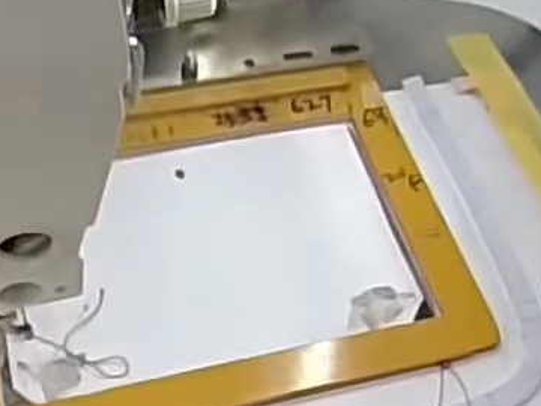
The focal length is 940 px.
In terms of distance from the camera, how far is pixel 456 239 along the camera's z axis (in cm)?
41.8

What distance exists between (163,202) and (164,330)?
0.209ft

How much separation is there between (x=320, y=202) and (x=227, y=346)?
0.277 ft

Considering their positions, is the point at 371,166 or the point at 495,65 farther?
the point at 495,65

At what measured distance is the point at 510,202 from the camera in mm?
436

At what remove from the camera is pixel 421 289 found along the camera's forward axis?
40.1 cm

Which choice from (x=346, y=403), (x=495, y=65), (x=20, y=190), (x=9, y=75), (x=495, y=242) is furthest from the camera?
(x=495, y=65)

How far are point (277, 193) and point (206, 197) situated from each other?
0.106 feet

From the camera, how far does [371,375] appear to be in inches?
14.70

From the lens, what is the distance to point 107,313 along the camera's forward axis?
15.20 inches

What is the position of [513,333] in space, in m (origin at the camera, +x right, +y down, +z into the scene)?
(0.101, 0.054, 0.389)

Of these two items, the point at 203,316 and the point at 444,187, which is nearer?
the point at 203,316

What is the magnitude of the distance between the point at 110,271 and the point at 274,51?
143mm

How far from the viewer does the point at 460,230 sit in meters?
0.424

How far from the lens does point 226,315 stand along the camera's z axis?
392 mm

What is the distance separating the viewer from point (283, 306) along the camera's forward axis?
39.5 centimetres

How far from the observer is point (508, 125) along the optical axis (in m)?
0.467

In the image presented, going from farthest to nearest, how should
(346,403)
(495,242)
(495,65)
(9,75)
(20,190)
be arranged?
(495,65) > (495,242) > (346,403) > (20,190) > (9,75)

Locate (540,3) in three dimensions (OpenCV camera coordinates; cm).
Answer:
(15.3, -11.3, 53.4)

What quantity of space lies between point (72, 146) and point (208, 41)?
27.1 centimetres

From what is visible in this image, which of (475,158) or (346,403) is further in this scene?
(475,158)

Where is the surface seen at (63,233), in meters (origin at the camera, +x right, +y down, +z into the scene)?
(-0.059, 0.009, 0.271)

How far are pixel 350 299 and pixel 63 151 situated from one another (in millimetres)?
187
